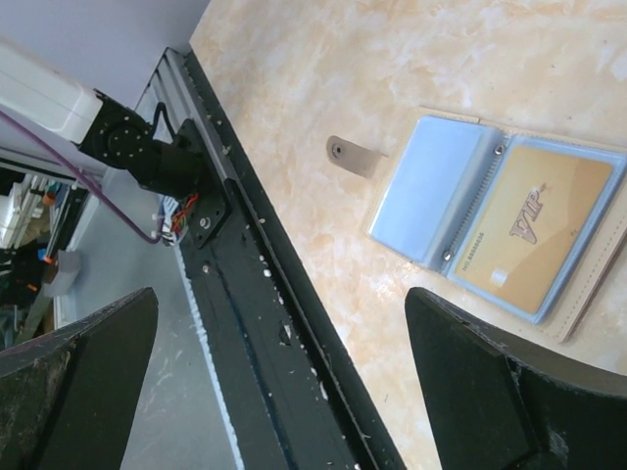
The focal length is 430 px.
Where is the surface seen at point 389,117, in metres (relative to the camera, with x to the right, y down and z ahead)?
(0.059, -0.092, 0.338)

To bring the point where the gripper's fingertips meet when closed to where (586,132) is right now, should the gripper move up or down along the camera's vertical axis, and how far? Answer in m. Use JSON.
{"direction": "up", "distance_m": 0.078}

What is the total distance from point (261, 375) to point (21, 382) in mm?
329

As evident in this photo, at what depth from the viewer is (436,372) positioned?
0.120 meters

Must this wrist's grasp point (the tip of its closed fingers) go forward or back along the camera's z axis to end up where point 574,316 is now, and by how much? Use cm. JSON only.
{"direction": "forward", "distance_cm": 7.3}

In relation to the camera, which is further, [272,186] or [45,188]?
[45,188]

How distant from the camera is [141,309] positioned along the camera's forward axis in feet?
0.423

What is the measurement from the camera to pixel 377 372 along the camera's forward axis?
30.1 cm

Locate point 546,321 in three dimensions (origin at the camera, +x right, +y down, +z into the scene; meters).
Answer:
(0.124, 0.046, 0.230)

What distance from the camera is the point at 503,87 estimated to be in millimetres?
277

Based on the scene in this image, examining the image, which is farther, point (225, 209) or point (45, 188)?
point (45, 188)

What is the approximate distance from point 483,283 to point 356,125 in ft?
0.575

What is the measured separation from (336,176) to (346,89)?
0.081 metres

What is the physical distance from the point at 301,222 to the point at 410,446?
201 mm

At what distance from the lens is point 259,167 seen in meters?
0.452

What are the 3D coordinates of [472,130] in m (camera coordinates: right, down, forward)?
(0.101, -0.066, 0.274)

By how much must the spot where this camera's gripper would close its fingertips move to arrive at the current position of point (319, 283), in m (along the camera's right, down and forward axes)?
(0.016, 0.019, 0.207)

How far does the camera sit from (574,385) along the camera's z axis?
6.9 centimetres

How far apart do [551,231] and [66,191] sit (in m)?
0.913

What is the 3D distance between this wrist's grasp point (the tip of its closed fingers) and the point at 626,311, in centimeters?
17.5

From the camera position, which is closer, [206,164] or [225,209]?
[225,209]

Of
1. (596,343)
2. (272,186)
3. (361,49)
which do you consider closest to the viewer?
(596,343)

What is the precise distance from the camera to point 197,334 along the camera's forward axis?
0.465 m

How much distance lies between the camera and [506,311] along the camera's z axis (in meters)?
0.242

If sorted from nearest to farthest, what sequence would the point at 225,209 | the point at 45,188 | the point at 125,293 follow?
the point at 225,209
the point at 125,293
the point at 45,188

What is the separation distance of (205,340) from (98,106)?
0.869ft

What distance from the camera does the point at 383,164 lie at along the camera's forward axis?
332mm
